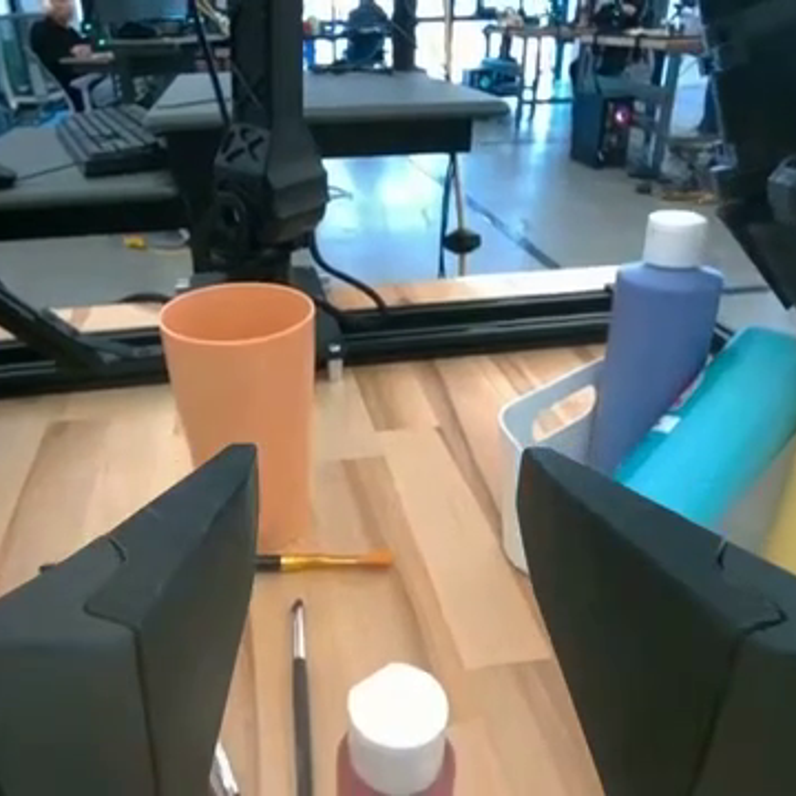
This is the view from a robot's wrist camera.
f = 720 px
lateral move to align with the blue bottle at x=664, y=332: right by 14.5 cm
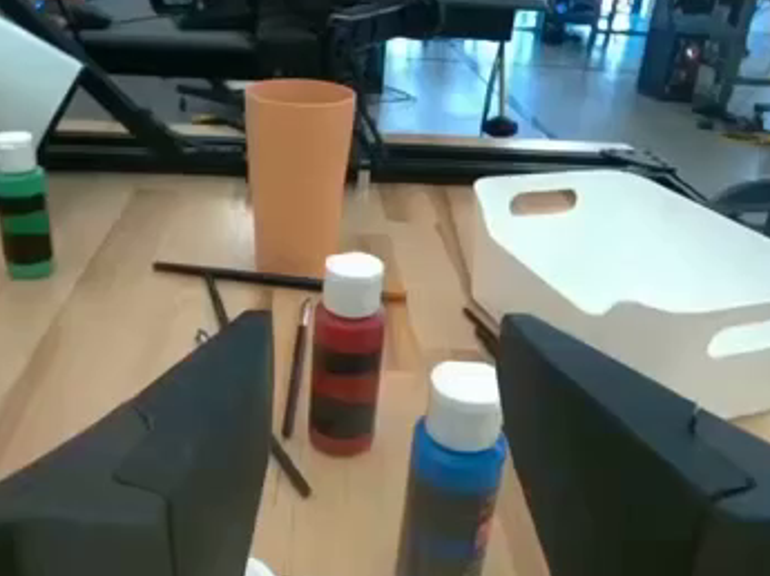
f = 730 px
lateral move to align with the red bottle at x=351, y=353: left by 0.1 cm
